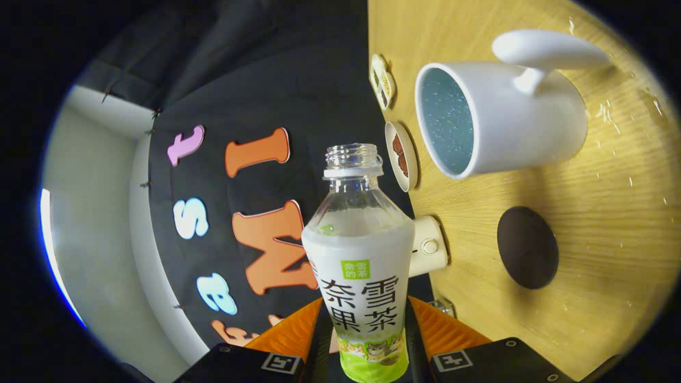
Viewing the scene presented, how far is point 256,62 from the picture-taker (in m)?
0.907

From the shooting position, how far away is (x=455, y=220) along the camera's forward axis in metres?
0.370

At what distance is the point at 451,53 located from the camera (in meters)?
0.225

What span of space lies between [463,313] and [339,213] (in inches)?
19.09

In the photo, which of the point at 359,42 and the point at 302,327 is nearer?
the point at 302,327

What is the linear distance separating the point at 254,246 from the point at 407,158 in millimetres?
636

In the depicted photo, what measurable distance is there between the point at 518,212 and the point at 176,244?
49.91 inches

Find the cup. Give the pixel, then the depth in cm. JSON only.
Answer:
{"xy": [501, 117], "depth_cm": 7.7}

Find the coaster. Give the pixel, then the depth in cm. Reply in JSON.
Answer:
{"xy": [528, 247], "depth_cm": 18.0}

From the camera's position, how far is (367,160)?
0.356ft

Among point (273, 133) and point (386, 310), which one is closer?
point (386, 310)

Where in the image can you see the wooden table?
[609, 176]

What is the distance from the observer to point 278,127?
2.698 feet

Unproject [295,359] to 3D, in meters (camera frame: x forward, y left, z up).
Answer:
(0.068, 0.023, -0.081)

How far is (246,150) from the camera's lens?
834 millimetres

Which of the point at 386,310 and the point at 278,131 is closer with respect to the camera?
the point at 386,310

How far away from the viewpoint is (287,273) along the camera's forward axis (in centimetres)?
73.6

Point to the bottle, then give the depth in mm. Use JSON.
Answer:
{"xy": [358, 272], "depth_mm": 95}

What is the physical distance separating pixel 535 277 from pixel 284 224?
0.724 m

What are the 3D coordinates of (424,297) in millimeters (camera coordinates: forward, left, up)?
(659, -285, -424)

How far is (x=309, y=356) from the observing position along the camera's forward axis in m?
0.076
